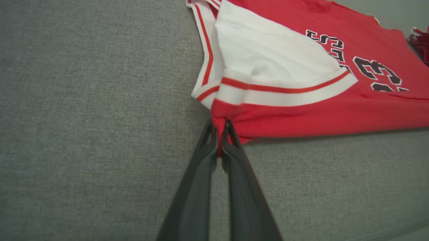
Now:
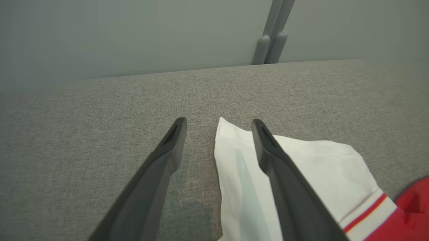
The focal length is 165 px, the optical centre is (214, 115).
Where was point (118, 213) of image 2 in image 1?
on the gripper
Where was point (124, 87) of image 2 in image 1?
out of view
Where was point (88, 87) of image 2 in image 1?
out of view
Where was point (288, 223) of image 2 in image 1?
on the gripper
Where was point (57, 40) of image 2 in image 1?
out of view
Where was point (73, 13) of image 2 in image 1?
out of view
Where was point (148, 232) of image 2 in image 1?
on the gripper
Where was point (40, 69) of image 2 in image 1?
out of view
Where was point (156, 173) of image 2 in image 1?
on the gripper
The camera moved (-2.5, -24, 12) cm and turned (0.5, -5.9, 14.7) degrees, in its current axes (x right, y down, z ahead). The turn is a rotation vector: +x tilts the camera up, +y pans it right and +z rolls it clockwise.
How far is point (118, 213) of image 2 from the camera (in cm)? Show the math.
In image 1: it moves with the camera, so can't triangulate
Depth by eye ≈ 5.5 cm
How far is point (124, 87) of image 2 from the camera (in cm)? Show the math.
In image 1: out of view, so can't triangulate
Depth by eye ≈ 20.0 cm
